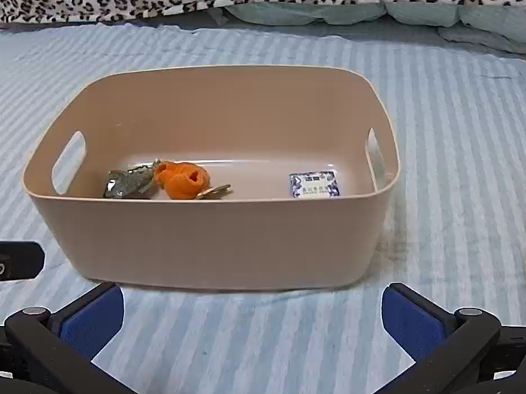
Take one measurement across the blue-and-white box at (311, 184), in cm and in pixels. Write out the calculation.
Actual size ≈ 4.7 cm
Opposite edges: (290, 185), (337, 183)
Apparent size = √((337 - 290)² + (185 - 183)²) = 47 px
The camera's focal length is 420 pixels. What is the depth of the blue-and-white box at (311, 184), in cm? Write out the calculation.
Distance = focal length · actual size / apparent size = 420 · 4.7 / 47 = 42.0 cm
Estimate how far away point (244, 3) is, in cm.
74.2
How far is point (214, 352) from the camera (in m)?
0.31
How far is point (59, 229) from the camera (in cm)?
30.3
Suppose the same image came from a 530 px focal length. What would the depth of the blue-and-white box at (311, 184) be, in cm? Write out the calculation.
Distance = focal length · actual size / apparent size = 530 · 4.7 / 47 = 53.0 cm
